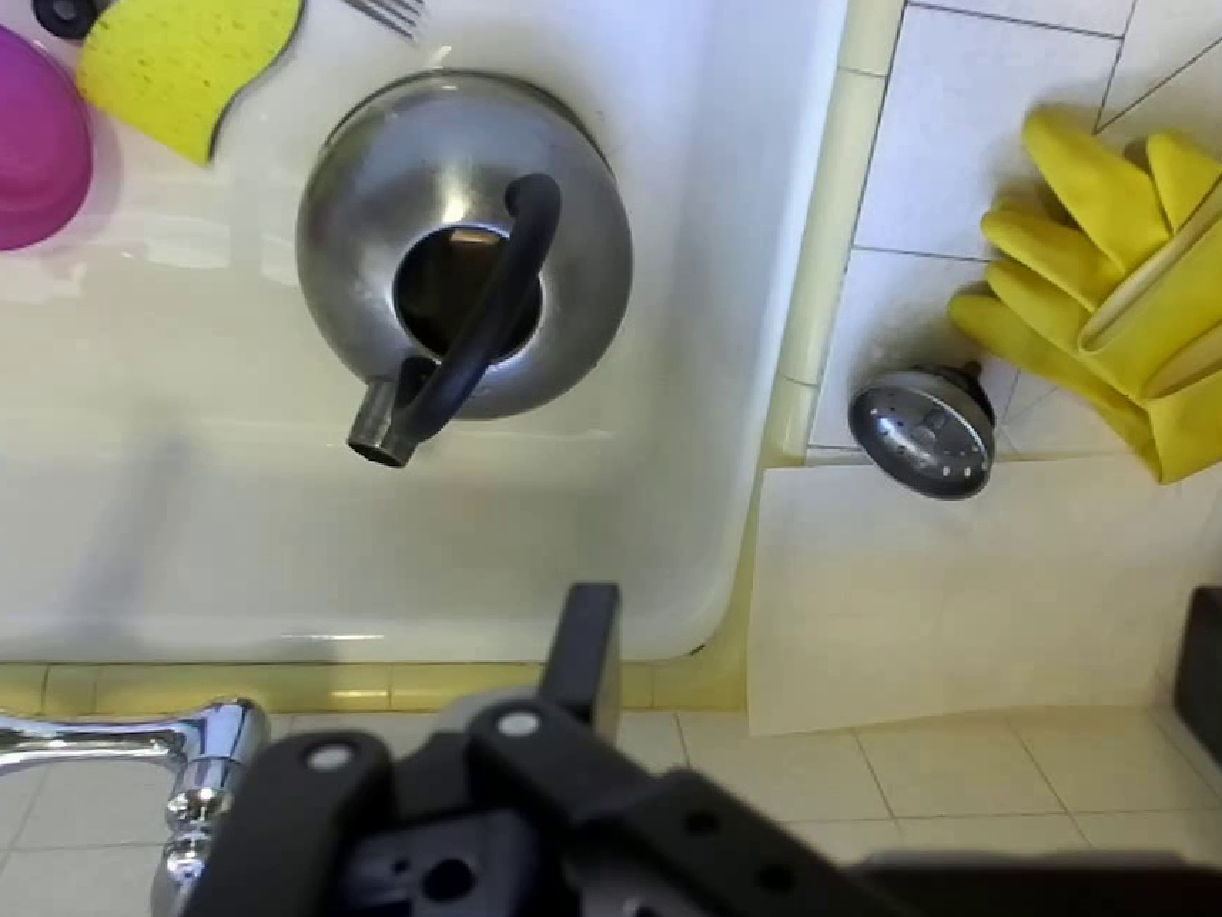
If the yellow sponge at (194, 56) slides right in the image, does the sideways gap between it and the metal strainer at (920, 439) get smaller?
yes
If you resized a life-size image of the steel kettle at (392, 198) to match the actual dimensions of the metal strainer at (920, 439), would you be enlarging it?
no
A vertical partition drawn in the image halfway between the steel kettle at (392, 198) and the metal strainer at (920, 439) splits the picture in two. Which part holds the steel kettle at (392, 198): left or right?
left
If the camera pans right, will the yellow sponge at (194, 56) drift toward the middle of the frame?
no
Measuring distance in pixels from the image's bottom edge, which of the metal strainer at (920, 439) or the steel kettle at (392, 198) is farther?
the steel kettle
